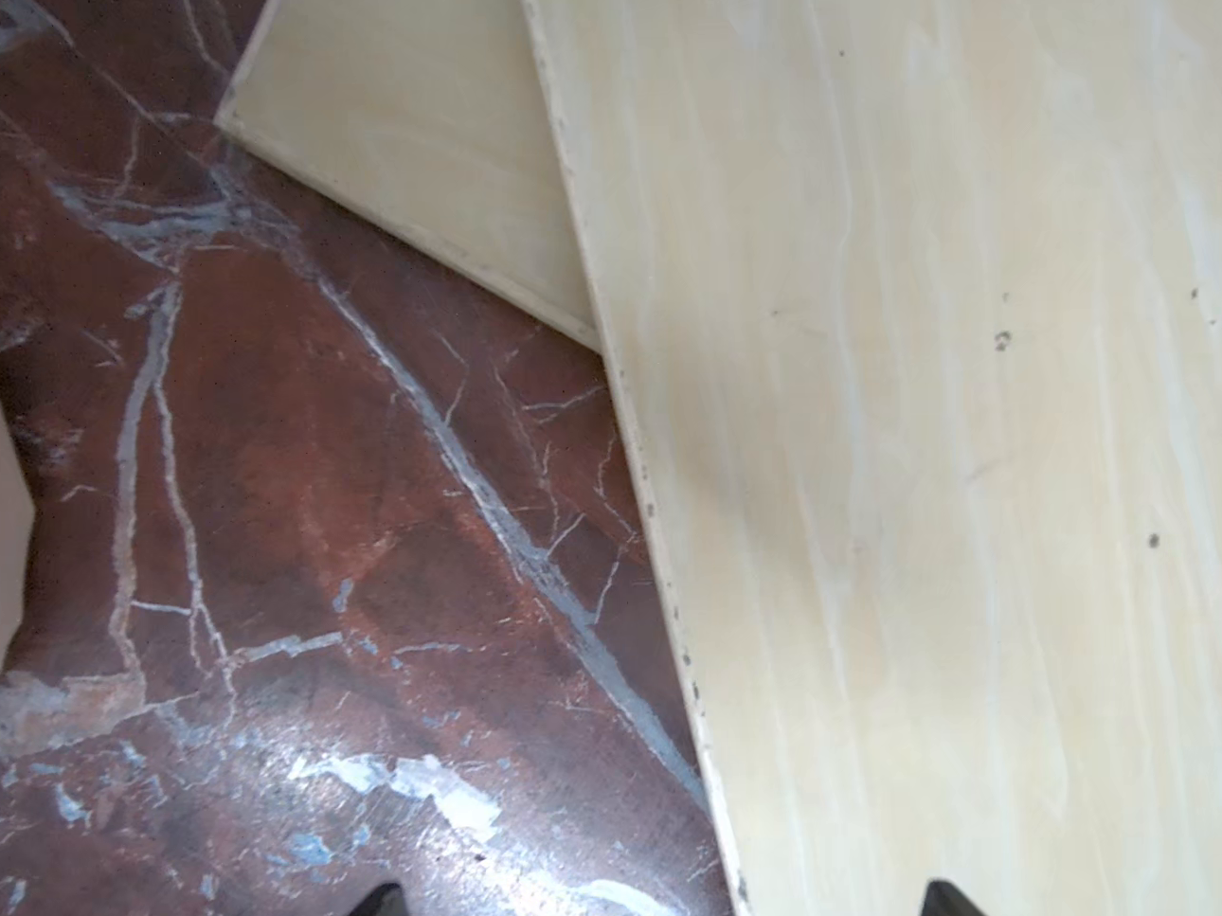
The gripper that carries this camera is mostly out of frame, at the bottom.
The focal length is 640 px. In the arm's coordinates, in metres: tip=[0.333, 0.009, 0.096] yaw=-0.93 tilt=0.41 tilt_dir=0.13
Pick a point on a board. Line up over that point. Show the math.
Board: at (1087, 317)
Spot straight below the gripper: (598, 712)
Offset right in the image ≈ 0.108 m
Offset up in the image ≈ 0.095 m
Image right, in the arm's axes = (cos(yaw), sin(yaw)) = (cos(-0.93), sin(-0.93)) = (0.598, -0.802)
Image up, in the arm's axes = (-sin(yaw), cos(yaw)) = (0.802, 0.598)
Move = offset right * image right + offset up * image up = 0.108 * (0.598, -0.802) + 0.095 * (0.802, 0.598) = (0.141, -0.030) m
Target = tip + move = (0.333, 0.009) + (0.141, -0.030) = (0.474, -0.021) m
Length of the move = sqrt(0.141^2 + (-0.030)^2) = 0.144 m
Already lined up (within 0.02 m)? 0.144 >= 0.02, so no
